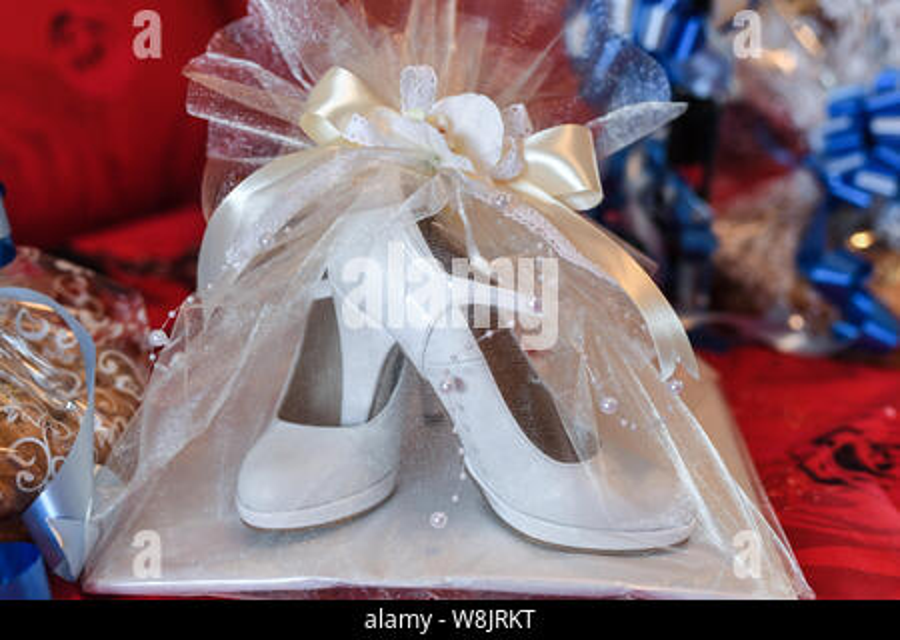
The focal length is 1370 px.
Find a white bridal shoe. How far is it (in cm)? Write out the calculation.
Position in the image: (515, 409)
Edge pixels: (351, 241), (643, 549)
Size in pixels = √((643 - 351)² + (549 - 241)²) = 424 px
Real size ≈ 20.6 cm
Distance from the camera = focal length × real size / size in pixels = 1370 × 20.6 / 424 = 66.6 cm
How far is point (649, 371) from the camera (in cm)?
68.1
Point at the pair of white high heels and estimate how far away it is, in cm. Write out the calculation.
Position in the image: (477, 397)
Edge pixels: (297, 353), (693, 517)
Size in pixels = √((693 - 297)² + (517 - 353)²) = 429 px
Real size ≈ 20.9 cm
Distance from the camera = focal length × real size / size in pixels = 1370 × 20.9 / 429 = 66.7 cm
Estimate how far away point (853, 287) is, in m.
0.976
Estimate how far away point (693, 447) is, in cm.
67.9
